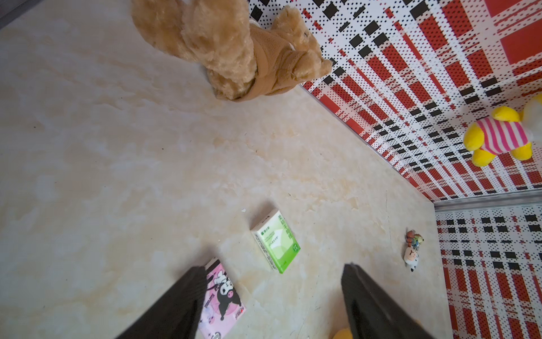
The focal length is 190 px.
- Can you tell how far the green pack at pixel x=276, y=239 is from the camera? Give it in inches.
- It's roughly 11.4 inches from the lens.
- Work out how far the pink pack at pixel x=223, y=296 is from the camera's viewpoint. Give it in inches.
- Maybe 9.1 inches.
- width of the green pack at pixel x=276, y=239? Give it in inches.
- About 2.2 inches.
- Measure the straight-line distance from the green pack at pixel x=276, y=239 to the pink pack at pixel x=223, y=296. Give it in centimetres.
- I get 9.9 centimetres.
